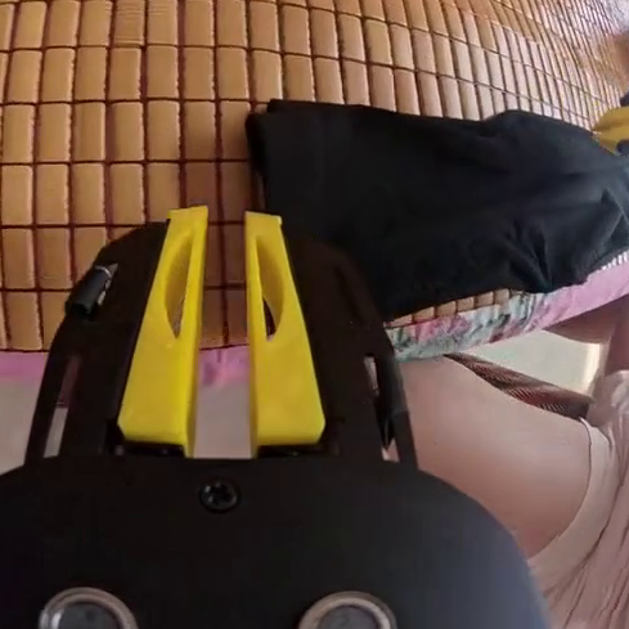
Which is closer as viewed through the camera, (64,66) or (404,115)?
(64,66)

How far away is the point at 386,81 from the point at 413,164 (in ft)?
0.239

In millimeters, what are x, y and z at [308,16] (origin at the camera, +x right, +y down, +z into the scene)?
(6, -227, 218)

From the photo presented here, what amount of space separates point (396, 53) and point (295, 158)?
5.77 inches

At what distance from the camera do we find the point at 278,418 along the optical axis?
7.1 cm

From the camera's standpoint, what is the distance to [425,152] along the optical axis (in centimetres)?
28.6

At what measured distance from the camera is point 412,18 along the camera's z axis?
0.848ft

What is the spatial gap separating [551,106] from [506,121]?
122 mm

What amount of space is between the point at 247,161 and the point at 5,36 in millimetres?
203

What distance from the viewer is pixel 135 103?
18.6 centimetres

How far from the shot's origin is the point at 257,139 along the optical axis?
8.83 inches

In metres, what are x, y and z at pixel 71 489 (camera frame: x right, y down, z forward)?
(-0.036, 0.031, 0.048)

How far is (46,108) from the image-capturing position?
0.534 feet

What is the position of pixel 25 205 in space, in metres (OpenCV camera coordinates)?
(-0.184, -0.060, 0.174)

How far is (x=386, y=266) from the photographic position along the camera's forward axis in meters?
0.289

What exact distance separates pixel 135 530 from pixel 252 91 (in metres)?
0.253

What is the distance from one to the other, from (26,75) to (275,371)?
25.1 cm

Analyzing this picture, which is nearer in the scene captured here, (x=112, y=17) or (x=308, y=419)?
(x=308, y=419)

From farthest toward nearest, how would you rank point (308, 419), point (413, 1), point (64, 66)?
point (413, 1)
point (64, 66)
point (308, 419)

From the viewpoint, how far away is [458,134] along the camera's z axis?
29.7 centimetres

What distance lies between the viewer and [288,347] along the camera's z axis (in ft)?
0.269

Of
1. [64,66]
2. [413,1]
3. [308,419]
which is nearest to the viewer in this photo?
[308,419]
